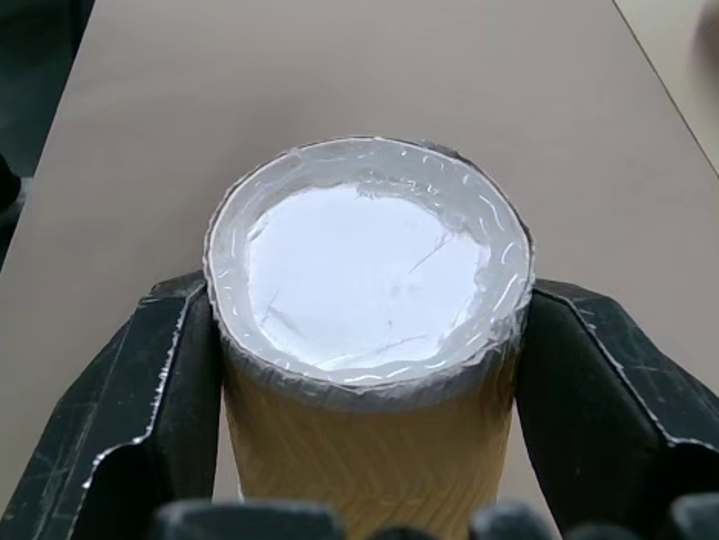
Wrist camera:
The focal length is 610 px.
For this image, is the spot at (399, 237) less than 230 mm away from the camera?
yep
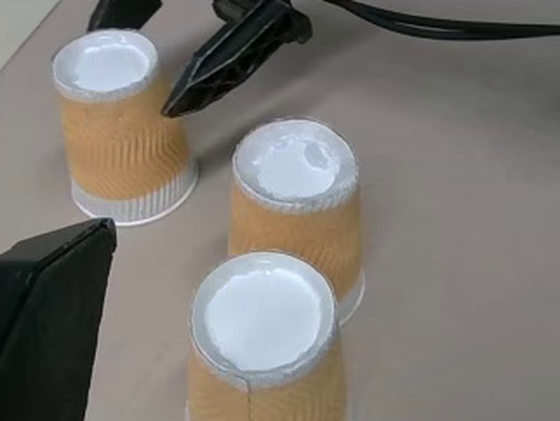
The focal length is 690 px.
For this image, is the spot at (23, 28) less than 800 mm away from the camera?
yep
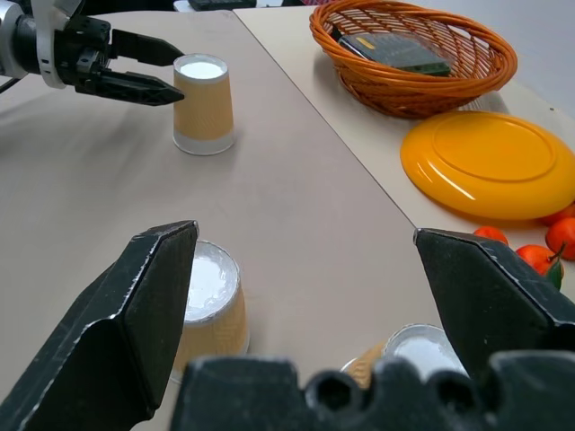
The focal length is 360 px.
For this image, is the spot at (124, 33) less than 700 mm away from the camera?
yep
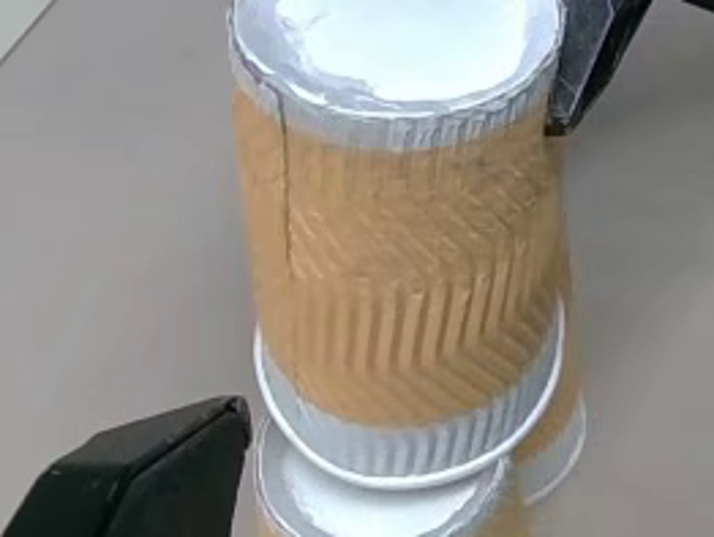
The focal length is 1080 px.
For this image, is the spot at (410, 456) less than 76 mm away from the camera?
nope
